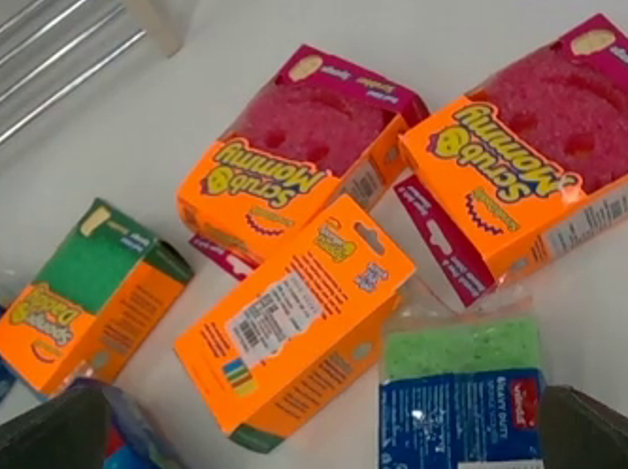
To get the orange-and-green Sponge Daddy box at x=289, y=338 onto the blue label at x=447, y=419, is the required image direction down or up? down
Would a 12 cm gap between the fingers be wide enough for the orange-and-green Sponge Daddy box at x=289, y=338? yes
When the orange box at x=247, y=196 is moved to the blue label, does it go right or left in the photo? right
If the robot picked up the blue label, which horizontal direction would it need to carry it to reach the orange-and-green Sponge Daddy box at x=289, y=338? left
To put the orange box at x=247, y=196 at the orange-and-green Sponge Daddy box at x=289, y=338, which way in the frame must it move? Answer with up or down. down
